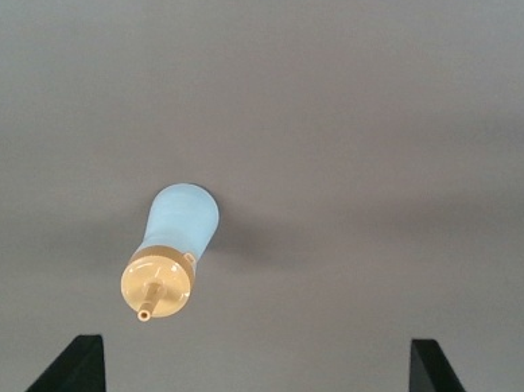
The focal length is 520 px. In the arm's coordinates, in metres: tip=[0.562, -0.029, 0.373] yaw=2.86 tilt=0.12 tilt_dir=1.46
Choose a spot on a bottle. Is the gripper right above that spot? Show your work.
Bottle: pixel (159, 275)
Spot straight below the gripper: (273, 134)
Error right in the picture ≈ -0.085 m
Error up in the picture ≈ -0.077 m
Picture right, in the arm's axes = (cos(yaw), sin(yaw)) = (cos(2.86), sin(2.86)) = (-0.961, 0.278)
Picture up, in the arm's axes = (-sin(yaw), cos(yaw)) = (-0.278, -0.961)
Move = error right × picture right + error up × picture up = -0.085 × (-0.961, 0.278) + (-0.077) × (-0.278, -0.961) = (0.103, 0.050) m
New position = tip + move = (0.562, -0.029) + (0.103, 0.050) = (0.665, 0.021) m
Distance to move = √(0.103² + 0.050²) = 0.114 m
Lined up (within 0.02 m)? 0.114 ≥ 0.02, so no
